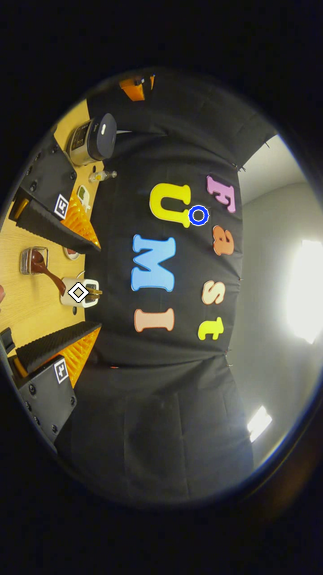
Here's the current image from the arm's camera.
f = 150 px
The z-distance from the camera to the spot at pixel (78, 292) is 49.3 centimetres.
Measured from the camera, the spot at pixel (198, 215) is 88.5 centimetres away.
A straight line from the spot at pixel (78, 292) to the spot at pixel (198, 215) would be 95.0 centimetres long.
